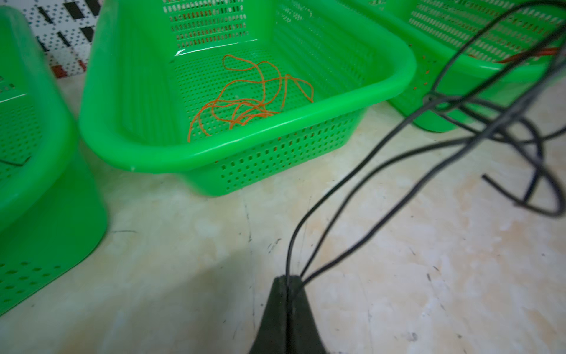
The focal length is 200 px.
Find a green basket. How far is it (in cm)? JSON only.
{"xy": [191, 31], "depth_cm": 35.4}
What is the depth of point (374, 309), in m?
0.150
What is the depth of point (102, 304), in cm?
15.1
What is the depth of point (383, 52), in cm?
19.7
